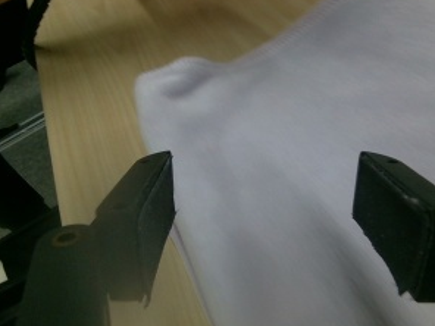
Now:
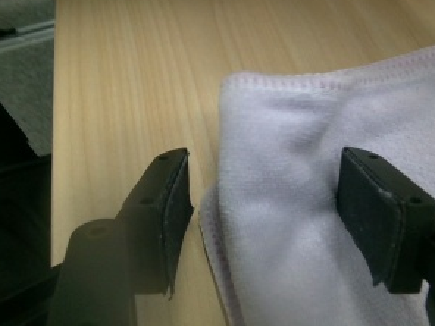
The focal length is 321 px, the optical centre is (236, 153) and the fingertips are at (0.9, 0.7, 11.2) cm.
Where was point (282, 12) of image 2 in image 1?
[183, 48]
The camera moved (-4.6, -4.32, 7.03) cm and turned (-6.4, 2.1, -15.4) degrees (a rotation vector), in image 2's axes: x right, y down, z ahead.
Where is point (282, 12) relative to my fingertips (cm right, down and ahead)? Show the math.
In image 1: (183, 48)
Lens distortion: small
Without the rotation = (183, 48) rotated by (6.4, -2.1, 15.4) degrees = (205, -6)
Shift in x = 205 − 282 = -77 px
Pixels from centre = 205 − 236 = -31 px
Depth = (focal length × move right − pixels from centre × move ahead) / shift = (321 × (-4.6) − (-31) × 7.03) / (-77) = (-1476.6 − (-217.93)) / (-77) = -1258.67 / (-77) = 16.3 cm
Right of the camera = (x − centre x) × depth / focal length = (282 − 236) × 16.3 / 321 = 2.3 cm
Down from the camera = (y − centre y) × depth / focal length = (12 − 153) × 16.3 / 321 = -7.2 cm
Offset = (right, down, depth) − fingertips = (2.3, -7.2, 16.3) − (0.9, 0.7, 11.2) = (1.4, -7.9, 5.1) cm
Is that point where the fingertips would close? no
